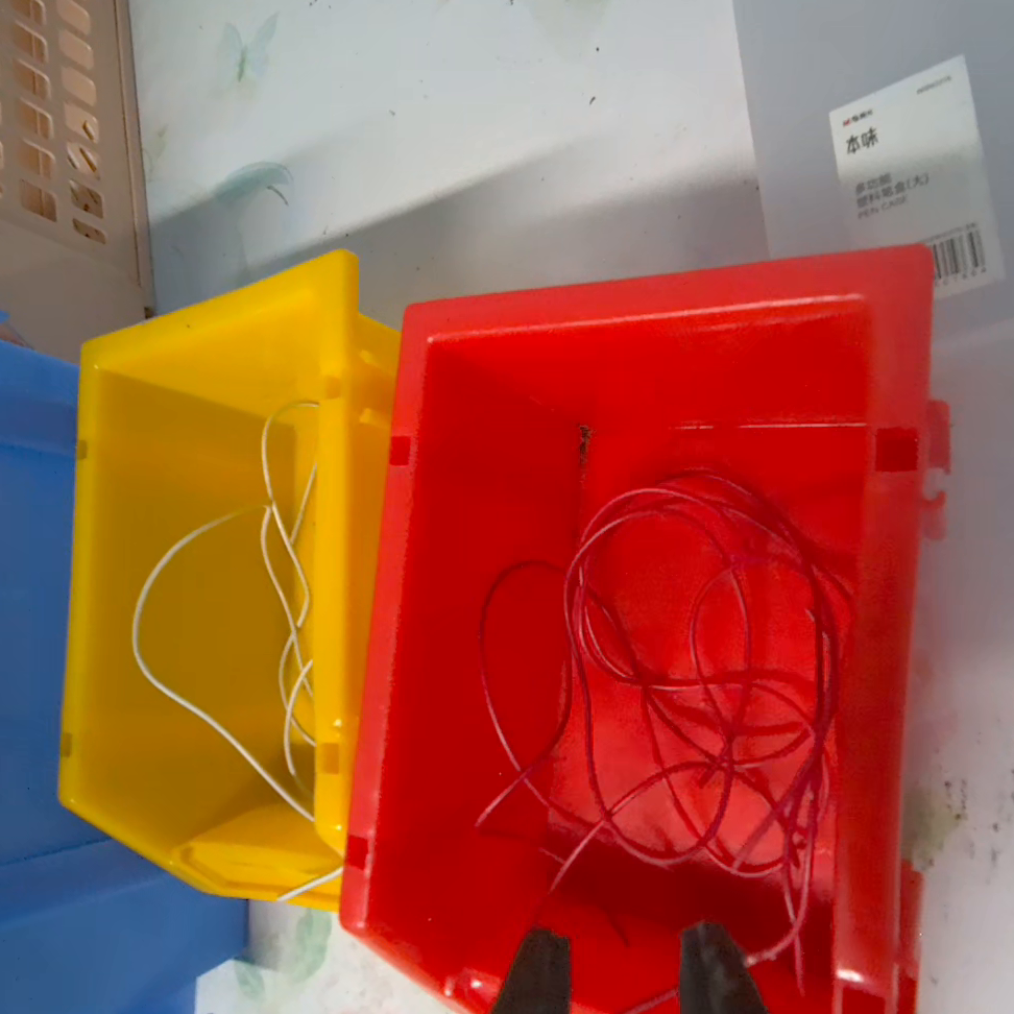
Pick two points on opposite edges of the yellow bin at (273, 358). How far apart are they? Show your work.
Actual size ≈ 18.6 cm
Edge pixels: (189, 881), (245, 288)
Size in the image = √((245 - 189)² + (881 - 288)²) = 596 px
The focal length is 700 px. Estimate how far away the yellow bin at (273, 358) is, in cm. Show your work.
Distance from the camera = focal length · actual size / size in the image = 700 · 18.6 / 596 = 21.8 cm
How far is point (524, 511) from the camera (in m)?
0.210
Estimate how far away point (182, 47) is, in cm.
36.8
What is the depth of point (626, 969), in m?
0.189
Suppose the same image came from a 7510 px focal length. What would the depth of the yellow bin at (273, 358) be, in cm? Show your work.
Distance from the camera = focal length · actual size / size in the image = 7510 · 18.6 / 596 = 234.4 cm
